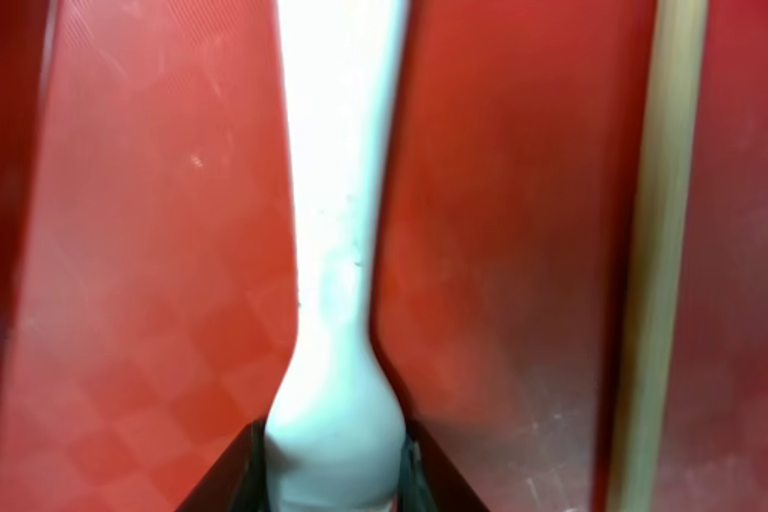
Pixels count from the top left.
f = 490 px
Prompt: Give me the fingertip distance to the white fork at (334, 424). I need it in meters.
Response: About 0.014 meters

